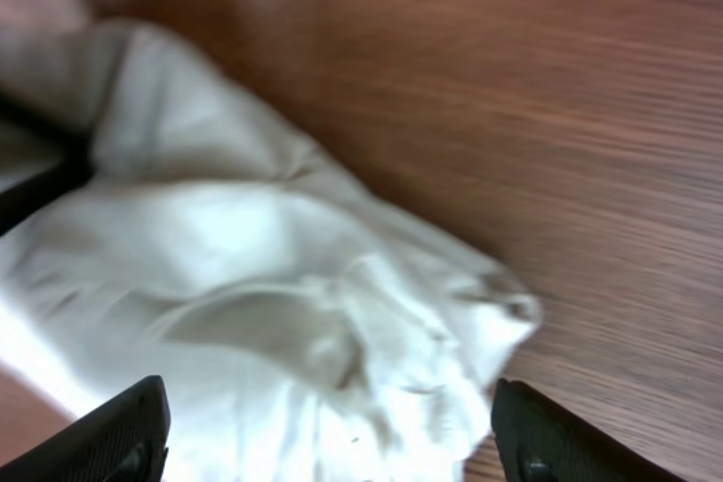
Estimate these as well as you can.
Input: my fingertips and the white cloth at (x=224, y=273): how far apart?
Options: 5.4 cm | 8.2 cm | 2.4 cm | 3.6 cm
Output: 8.2 cm
